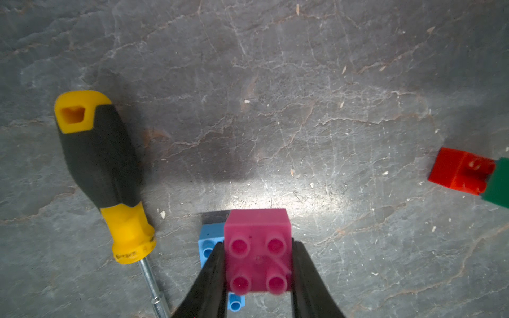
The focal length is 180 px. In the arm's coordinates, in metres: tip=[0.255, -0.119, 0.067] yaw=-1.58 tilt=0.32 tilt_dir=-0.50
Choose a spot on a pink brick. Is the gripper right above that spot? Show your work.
Pink brick: pixel (257, 230)
Where the gripper would land: (256, 255)
Offset right in the picture ≈ -0.001 m
Offset up in the picture ≈ 0.020 m
Picture right, in the arm's axes = (cos(yaw), sin(yaw)) = (cos(-1.58), sin(-1.58)) = (-0.009, -1.000)
Picture up, in the arm's axes = (-sin(yaw), cos(yaw)) = (1.000, -0.009)
Move = offset right × picture right + offset up × picture up = -0.001 × (-0.009, -1.000) + 0.020 × (1.000, -0.009) = (0.020, 0.001) m
Target = tip + move = (0.255, -0.119) + (0.020, 0.001) = (0.275, -0.118) m
Distance to move = √(0.020² + 0.001²) = 0.02002 m
Lined up (within 0.02 m)? 0.02002 ≥ 0.02, so no
